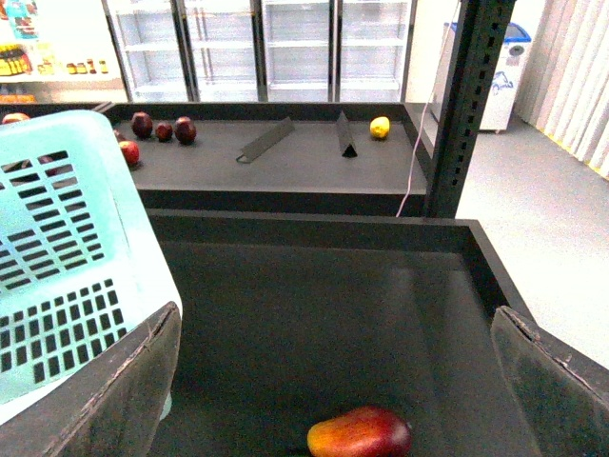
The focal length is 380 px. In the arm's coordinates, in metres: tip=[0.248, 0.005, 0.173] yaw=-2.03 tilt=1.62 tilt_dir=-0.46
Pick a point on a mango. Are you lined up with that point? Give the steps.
Mango: pixel (360, 433)
Going straight down, the gripper lands: below the picture
Gap right in the picture ≈ 0.049 m
Gap up in the picture ≈ 0.203 m
Picture right, in the arm's axes = (cos(yaw), sin(yaw)) = (cos(-2.03), sin(-2.03)) = (-0.443, -0.896)
Picture up, in the arm's axes = (-sin(yaw), cos(yaw)) = (0.896, -0.443)
Move = gap right × picture right + gap up × picture up = 0.049 × (-0.443, -0.896) + 0.203 × (0.896, -0.443) = (0.160, -0.134) m
Goal = tip + move = (0.248, 0.005) + (0.160, -0.134) = (0.408, -0.129) m
Length of the move = √(0.160² + (-0.134)²) = 0.209 m
Lined up (within 0.02 m)? 0.209 ≥ 0.02, so no
